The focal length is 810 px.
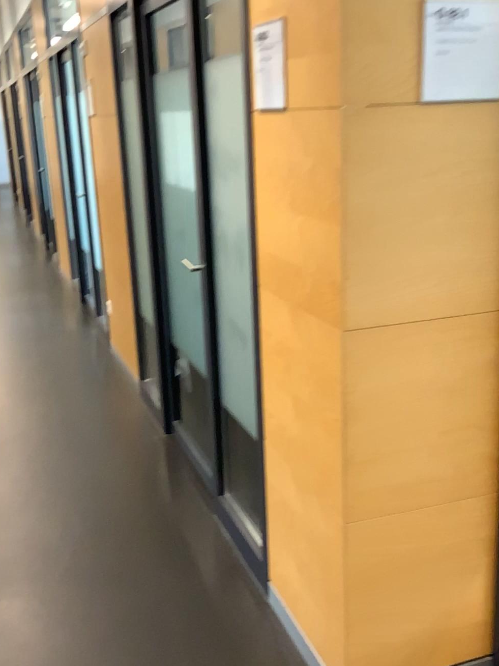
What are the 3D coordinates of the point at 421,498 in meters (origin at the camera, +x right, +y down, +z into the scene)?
(0.43, 0.42, 2.04)

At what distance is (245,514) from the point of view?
311 centimetres

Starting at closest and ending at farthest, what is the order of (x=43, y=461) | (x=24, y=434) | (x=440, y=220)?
(x=440, y=220) < (x=43, y=461) < (x=24, y=434)

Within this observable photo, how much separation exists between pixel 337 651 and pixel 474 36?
1593 millimetres

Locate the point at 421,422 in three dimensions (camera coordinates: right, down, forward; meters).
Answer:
(0.42, 0.22, 1.99)

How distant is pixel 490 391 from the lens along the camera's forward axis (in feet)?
6.65

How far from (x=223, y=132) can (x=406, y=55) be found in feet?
3.80

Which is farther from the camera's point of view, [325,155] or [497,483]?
[497,483]

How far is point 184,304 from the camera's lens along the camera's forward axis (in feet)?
12.1

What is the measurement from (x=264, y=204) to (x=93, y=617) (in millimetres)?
1424

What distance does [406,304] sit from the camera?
1886 millimetres

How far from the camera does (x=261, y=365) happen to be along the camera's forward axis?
254cm

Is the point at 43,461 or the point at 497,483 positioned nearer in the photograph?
the point at 497,483

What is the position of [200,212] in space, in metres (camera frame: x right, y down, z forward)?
(-0.19, -0.47, 3.14)

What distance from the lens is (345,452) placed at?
202cm

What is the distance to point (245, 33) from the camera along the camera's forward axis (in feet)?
7.47

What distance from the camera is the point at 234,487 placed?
3.24 meters

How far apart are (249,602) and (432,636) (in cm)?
69

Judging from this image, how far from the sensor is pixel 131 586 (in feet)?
9.11

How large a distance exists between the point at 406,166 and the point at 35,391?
337cm

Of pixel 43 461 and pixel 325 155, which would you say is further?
pixel 43 461

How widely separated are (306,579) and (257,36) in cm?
153

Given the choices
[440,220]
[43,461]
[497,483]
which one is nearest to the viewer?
[440,220]
